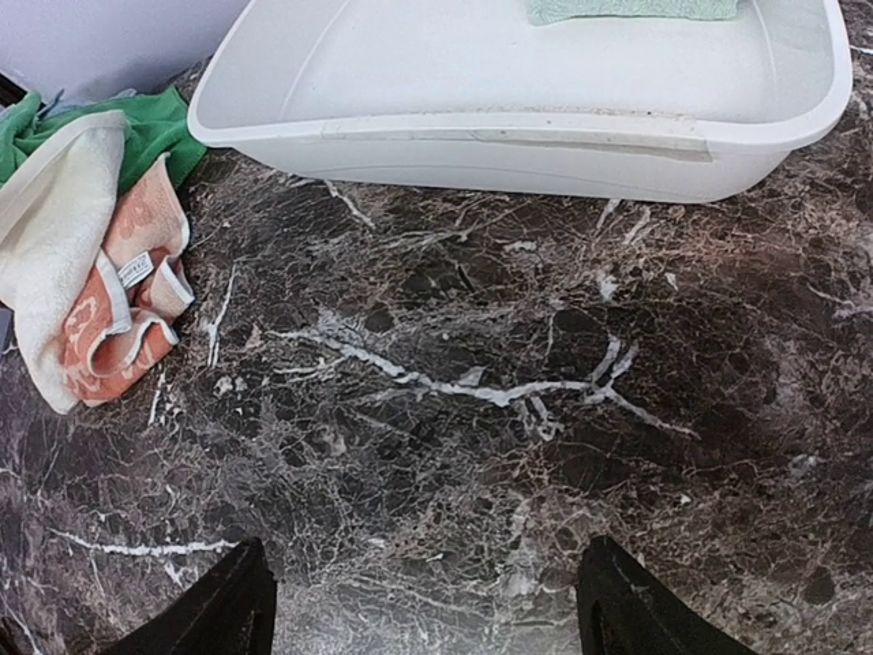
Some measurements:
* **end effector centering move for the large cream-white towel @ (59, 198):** 11.1 inches left / 2.3 inches up
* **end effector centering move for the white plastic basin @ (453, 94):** 0.7 inches right / 4.1 inches up
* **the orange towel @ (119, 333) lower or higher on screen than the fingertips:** higher
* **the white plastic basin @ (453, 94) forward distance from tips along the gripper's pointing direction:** 9.5 inches
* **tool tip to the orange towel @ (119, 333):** 11.0 inches
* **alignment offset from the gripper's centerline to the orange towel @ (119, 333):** 8.3 inches left / 1.3 inches down
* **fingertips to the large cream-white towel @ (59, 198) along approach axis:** 9.0 inches
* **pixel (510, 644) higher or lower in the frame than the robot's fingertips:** lower
